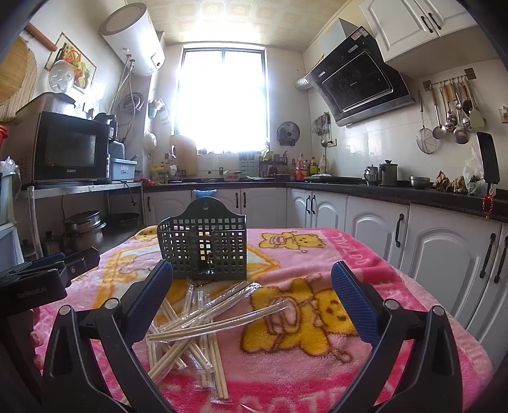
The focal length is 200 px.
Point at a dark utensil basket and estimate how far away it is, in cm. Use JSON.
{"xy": [203, 243], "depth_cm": 36.3}
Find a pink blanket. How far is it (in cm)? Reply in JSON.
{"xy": [295, 362], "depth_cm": 16.8}
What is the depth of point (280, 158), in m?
2.140
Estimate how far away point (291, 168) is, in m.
2.153
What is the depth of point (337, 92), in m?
1.332
